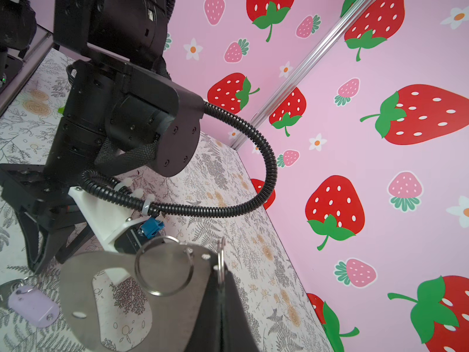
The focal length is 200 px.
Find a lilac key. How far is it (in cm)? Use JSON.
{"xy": [30, 302], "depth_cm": 20.2}
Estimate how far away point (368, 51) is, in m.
0.68
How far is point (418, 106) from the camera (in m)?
0.54
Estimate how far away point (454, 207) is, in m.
0.45
